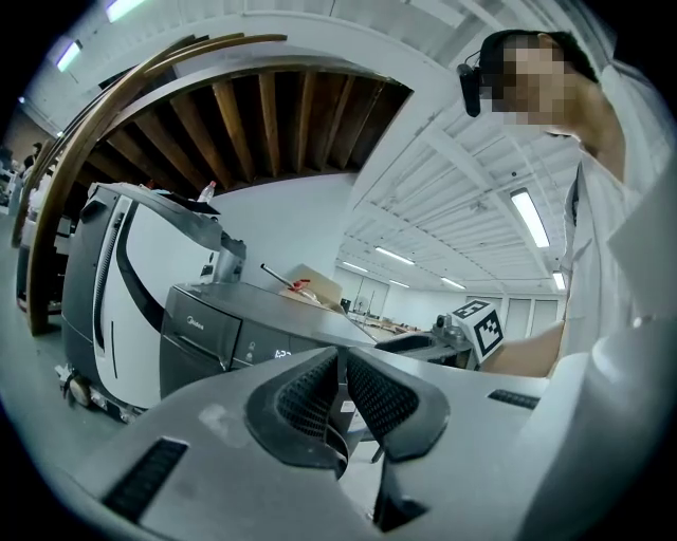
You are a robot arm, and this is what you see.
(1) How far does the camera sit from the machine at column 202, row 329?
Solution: Approx. 26.7 centimetres
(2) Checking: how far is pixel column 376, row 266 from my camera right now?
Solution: Approx. 555.4 centimetres
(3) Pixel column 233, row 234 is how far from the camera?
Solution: Approx. 150.8 centimetres
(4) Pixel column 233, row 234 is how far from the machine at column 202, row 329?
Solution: Approx. 159.0 centimetres
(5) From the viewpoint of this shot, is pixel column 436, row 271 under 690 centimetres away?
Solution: Yes
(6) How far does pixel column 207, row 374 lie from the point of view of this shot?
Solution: Approx. 25.8 centimetres
